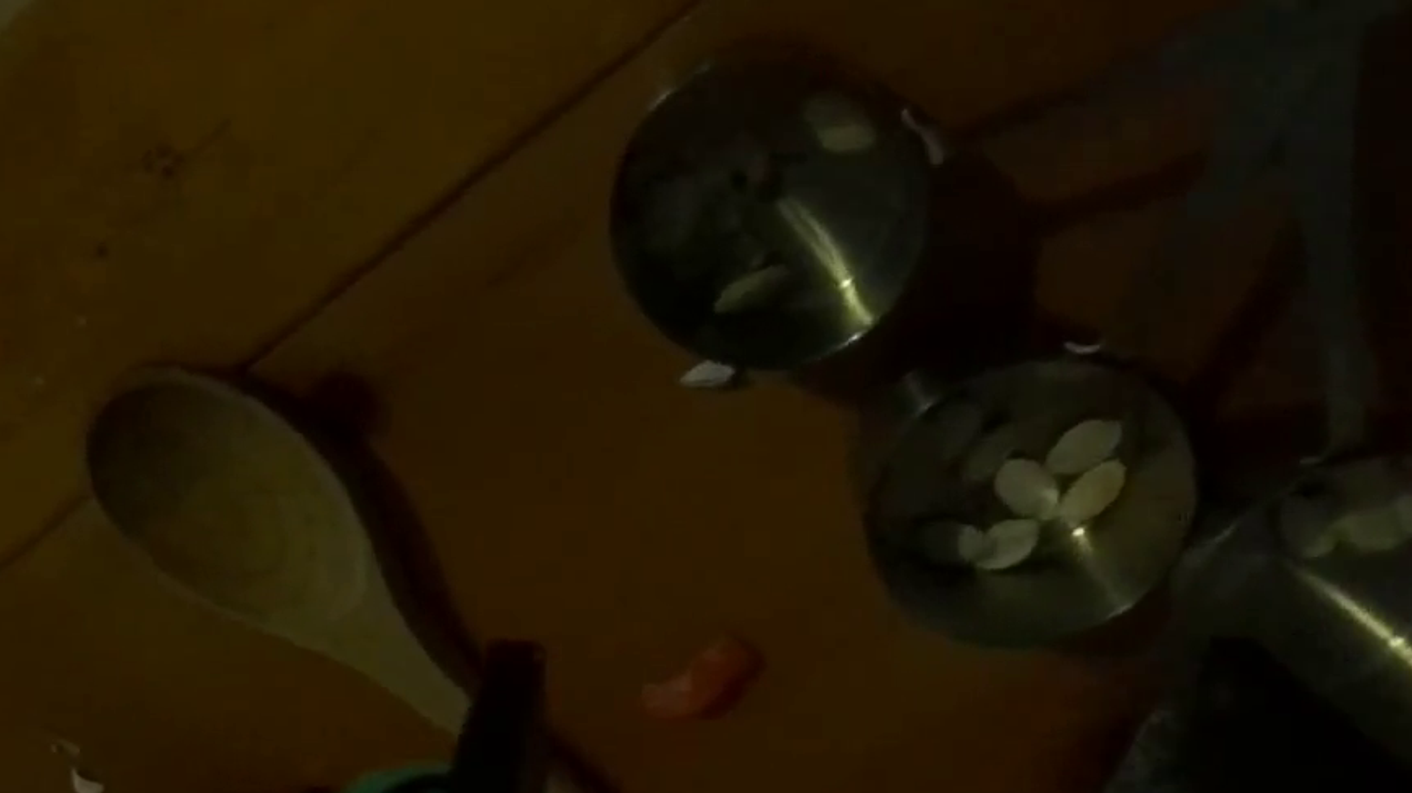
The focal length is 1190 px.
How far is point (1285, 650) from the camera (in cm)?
29.0
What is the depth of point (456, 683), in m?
0.31
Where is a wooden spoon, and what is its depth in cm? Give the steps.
Location: (223, 495)
Opposite edges: (101, 414), (427, 632)
Apparent size = sqrt((427 - 101)^2 + (632 - 414)^2) = 392 px
Physical size: about 9.1 cm
Depth = focal length * physical size / apparent size = 1190 * 9.1 / 392 = 27.6 cm
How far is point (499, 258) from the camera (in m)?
0.26
